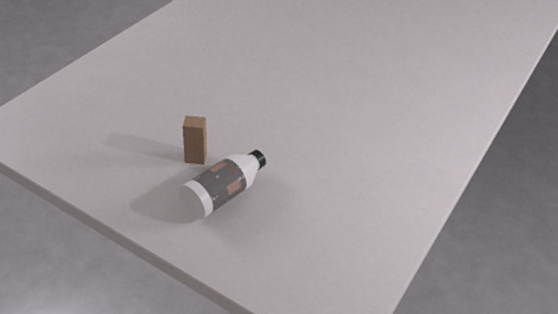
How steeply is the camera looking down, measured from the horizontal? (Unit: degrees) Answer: 42
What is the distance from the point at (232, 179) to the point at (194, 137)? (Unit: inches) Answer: 4.0
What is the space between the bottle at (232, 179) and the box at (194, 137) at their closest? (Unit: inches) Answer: 1.6
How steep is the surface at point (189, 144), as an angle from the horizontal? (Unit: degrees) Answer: 90
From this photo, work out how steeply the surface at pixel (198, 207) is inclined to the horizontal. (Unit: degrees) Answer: 89
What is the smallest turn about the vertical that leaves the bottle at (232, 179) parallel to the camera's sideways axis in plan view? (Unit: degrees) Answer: 47
